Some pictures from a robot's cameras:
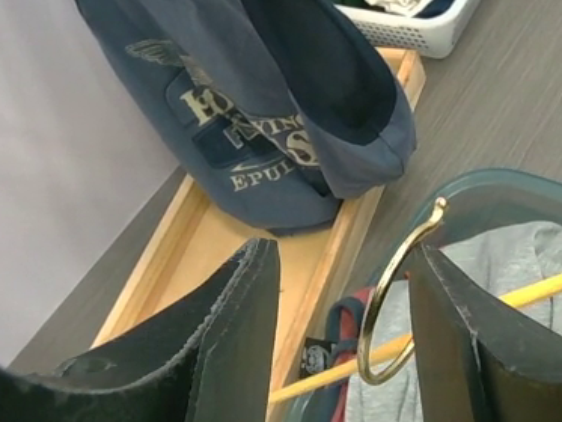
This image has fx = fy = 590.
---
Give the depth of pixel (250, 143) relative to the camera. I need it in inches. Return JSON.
{"value_in": 26.0}
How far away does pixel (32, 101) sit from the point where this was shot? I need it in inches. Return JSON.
{"value_in": 26.6}
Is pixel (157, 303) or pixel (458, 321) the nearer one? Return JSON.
{"value": "pixel (458, 321)"}
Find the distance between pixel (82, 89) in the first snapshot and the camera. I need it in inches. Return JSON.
{"value_in": 27.9}
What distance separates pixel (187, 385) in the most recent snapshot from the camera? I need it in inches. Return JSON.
{"value_in": 2.7}
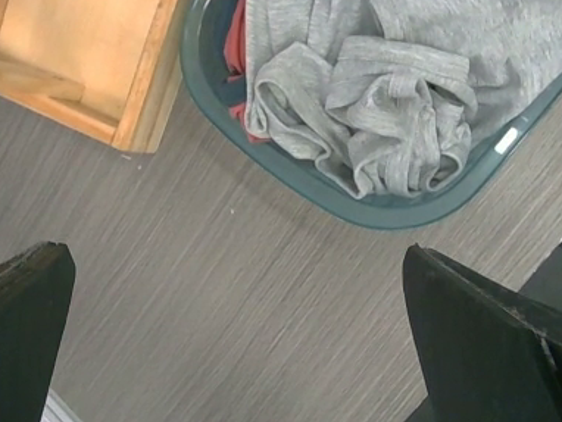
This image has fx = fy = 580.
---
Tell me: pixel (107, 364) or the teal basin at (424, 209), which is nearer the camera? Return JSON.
{"value": "teal basin at (424, 209)"}
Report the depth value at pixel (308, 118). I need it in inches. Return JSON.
{"value_in": 15.5}
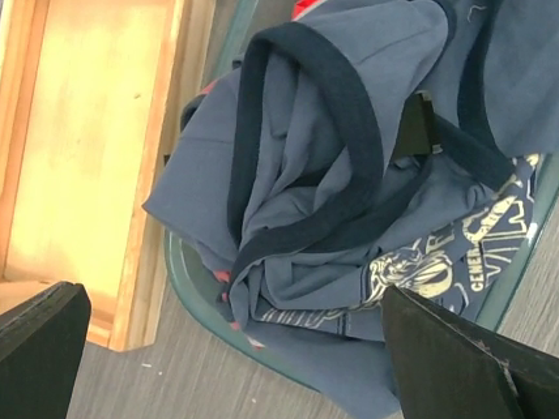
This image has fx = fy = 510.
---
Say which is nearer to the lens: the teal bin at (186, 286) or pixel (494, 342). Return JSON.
{"value": "pixel (494, 342)"}
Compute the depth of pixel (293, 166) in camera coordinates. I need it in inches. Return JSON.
{"value_in": 11.5}
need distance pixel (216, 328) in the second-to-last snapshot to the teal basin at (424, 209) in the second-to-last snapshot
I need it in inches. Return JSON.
{"value_in": 9.0}
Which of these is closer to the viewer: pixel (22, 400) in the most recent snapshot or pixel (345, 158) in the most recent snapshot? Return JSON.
{"value": "pixel (22, 400) in the most recent snapshot"}
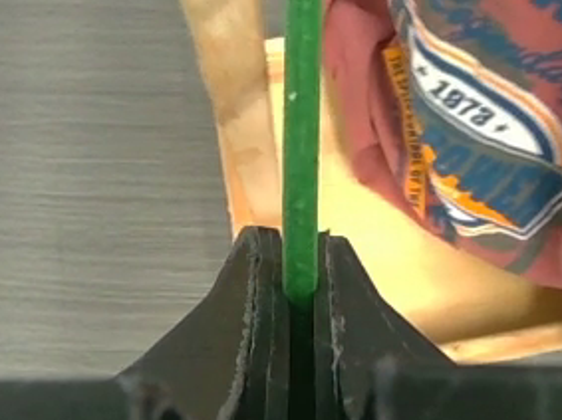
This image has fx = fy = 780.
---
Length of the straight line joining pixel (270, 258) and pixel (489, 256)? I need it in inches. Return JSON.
{"value_in": 13.5}
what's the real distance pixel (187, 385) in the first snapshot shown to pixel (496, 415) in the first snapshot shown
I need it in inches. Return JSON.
{"value_in": 1.4}
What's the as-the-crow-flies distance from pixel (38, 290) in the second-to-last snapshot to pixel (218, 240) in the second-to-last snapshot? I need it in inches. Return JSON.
{"value_in": 10.0}
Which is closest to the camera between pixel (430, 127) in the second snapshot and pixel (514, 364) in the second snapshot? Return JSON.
{"value": "pixel (514, 364) in the second snapshot"}
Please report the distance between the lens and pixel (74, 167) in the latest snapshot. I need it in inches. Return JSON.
{"value_in": 22.2}
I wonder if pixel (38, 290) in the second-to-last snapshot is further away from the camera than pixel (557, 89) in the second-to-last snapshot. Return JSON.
{"value": true}
